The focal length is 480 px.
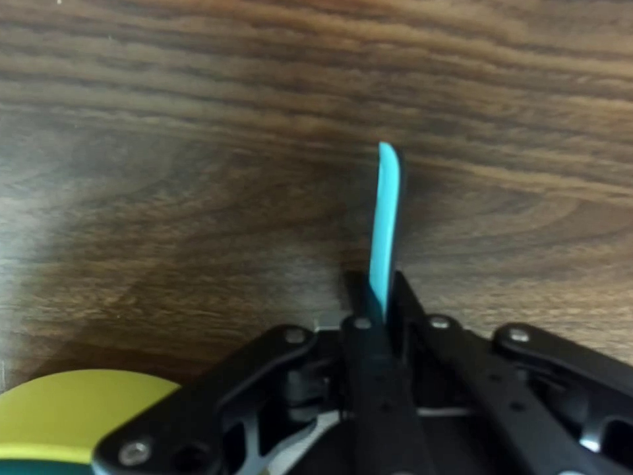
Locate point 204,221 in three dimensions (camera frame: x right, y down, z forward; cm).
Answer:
(-3.8, -0.5, 16.1)

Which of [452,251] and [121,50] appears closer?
[121,50]

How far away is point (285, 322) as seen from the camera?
0.597ft

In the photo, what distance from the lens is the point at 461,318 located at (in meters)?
0.188

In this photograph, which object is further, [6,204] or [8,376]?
[8,376]

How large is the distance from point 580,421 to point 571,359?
14 mm

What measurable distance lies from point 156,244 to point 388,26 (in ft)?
0.331

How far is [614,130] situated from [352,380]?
123mm

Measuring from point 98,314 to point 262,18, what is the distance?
0.118 m

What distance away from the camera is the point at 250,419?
101 millimetres

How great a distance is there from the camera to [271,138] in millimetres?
151

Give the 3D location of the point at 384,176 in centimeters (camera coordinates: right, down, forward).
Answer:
(2.1, -1.9, 15.5)

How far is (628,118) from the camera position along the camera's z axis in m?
0.157

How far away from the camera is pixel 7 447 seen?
11.4cm

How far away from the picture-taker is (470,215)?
16.9 centimetres

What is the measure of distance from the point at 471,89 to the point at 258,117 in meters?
0.065

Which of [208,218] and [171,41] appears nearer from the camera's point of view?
[171,41]

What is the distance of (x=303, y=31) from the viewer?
0.138 m

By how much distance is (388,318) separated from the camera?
0.480ft

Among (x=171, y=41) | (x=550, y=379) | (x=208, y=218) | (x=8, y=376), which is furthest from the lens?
(x=8, y=376)

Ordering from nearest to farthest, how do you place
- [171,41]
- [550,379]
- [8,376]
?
[550,379] → [171,41] → [8,376]

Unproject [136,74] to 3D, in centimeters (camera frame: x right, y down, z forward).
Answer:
(-5.3, -4.8, 14.0)

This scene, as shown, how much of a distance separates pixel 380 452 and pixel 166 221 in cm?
11.2
